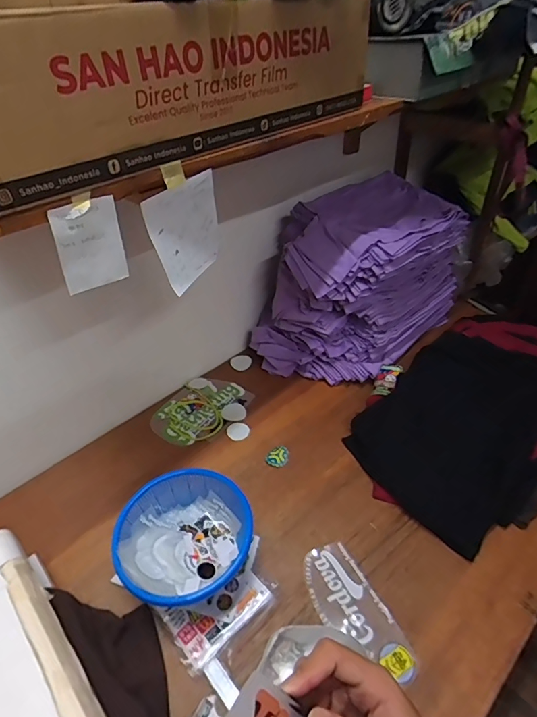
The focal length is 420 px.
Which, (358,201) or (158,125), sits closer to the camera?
(158,125)

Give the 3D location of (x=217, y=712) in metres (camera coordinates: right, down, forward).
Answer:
(-0.077, 0.535, 0.634)

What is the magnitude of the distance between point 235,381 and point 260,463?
0.280 metres

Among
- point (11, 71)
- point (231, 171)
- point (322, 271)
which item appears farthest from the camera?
point (231, 171)

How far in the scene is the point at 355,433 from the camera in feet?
3.313

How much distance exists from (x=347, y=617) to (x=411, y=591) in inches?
4.96

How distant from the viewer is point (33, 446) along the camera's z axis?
0.997 metres

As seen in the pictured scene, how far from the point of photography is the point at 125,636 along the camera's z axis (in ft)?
2.300

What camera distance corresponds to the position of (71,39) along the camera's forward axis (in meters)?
0.396

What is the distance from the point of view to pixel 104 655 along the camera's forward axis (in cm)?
65.3

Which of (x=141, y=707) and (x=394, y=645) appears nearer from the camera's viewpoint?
(x=141, y=707)

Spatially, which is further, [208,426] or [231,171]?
[231,171]

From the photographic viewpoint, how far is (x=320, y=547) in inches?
32.41

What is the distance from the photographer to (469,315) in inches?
51.93

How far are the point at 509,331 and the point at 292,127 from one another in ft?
2.908

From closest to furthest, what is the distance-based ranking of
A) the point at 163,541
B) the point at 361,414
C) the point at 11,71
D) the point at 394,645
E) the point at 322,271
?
the point at 11,71, the point at 394,645, the point at 163,541, the point at 322,271, the point at 361,414

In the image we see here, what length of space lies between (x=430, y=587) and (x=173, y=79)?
34.63 inches

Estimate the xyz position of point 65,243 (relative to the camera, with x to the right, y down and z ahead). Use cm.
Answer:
(-23.2, -13.1, 47.7)

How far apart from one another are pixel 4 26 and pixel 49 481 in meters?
0.899

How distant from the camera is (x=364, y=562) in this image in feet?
2.603

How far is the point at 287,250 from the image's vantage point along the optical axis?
97.9cm

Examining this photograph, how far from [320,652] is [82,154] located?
1.640 feet

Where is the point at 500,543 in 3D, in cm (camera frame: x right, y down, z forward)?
(45.0, 36.0, 81.4)
